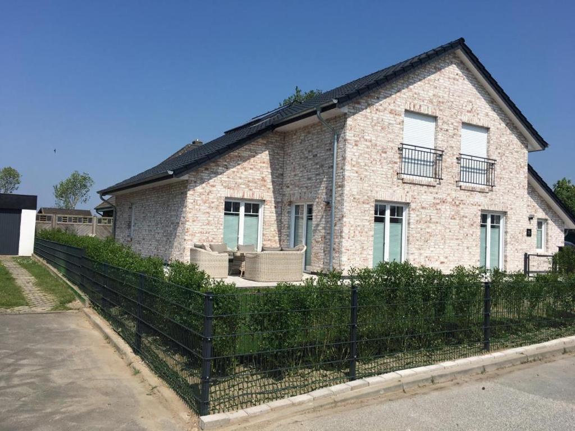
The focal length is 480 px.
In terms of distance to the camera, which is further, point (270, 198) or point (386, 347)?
point (270, 198)

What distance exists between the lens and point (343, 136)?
1298cm

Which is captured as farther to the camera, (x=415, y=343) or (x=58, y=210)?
(x=58, y=210)

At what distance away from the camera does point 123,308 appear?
23.6 feet

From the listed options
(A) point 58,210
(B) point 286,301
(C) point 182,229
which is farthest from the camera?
(A) point 58,210

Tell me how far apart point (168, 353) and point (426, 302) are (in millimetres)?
3240

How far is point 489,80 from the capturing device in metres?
15.5

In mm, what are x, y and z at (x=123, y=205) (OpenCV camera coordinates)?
(-7153, -452, 20891)

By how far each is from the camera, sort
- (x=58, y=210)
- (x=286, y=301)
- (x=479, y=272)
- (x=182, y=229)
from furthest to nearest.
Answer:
(x=58, y=210)
(x=182, y=229)
(x=479, y=272)
(x=286, y=301)

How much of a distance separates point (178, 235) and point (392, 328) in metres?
9.59

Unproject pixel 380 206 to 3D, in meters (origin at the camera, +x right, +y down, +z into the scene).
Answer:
(2.67, -0.25, 13.77)

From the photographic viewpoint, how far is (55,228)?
28047mm

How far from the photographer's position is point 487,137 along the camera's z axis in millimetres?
15953

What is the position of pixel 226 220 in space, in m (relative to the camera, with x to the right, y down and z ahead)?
(-1.86, 0.14, 14.50)

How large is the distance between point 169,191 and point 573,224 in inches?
649

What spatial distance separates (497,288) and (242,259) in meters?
7.47

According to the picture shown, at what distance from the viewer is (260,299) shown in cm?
502

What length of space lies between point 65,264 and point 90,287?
4765 millimetres

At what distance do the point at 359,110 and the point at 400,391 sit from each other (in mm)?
9360

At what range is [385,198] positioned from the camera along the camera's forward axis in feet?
44.3

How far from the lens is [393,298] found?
6.06m

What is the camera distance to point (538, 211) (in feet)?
64.7

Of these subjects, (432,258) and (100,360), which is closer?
(100,360)
